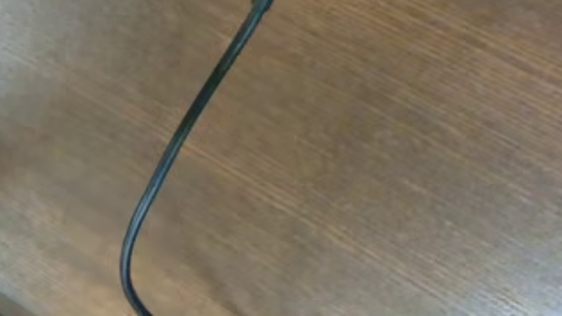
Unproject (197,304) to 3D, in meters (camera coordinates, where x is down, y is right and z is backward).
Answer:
(0.076, -0.044, -0.297)

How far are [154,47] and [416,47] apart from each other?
0.119 m

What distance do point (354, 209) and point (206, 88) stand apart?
0.089 metres

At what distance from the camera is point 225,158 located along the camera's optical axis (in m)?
0.281

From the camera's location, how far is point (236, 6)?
26.8 cm

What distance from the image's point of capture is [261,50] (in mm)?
270

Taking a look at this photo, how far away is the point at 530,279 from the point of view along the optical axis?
0.890 ft

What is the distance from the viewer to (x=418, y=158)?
0.269 meters

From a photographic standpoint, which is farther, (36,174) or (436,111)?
(36,174)

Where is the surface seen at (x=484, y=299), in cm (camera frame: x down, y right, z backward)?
(6.3, 8.8, -27.6)

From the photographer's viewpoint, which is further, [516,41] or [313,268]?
[313,268]

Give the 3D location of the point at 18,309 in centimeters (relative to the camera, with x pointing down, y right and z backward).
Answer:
(8.8, -15.1, -31.4)

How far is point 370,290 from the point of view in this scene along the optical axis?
0.282 m

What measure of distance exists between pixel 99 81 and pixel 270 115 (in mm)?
89

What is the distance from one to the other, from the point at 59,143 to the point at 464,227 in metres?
0.200

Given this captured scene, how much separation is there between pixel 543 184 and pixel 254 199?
4.82 inches

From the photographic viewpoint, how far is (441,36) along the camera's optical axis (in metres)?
0.259

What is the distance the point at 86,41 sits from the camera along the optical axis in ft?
0.920

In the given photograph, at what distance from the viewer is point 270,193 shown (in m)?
0.281

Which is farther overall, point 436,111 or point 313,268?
point 313,268

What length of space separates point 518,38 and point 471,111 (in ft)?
0.110
